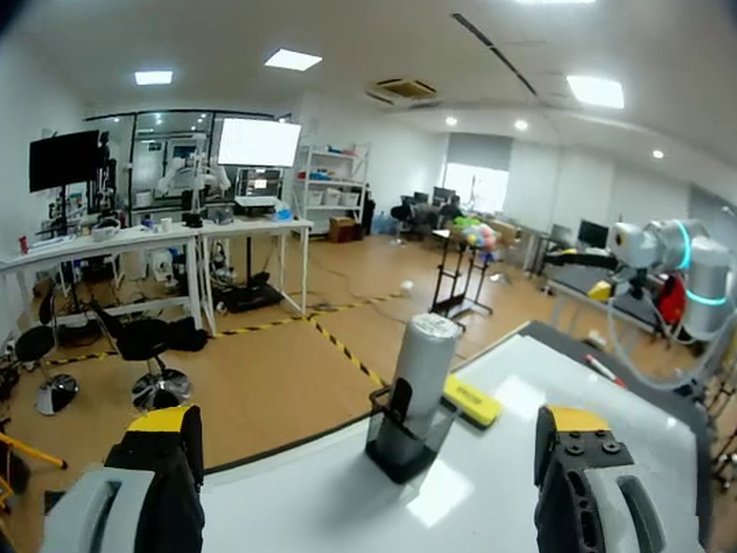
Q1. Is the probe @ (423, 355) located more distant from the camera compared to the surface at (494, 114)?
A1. No.

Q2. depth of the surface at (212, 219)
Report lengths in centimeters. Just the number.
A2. 177

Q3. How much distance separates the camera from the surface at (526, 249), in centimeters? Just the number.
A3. 455

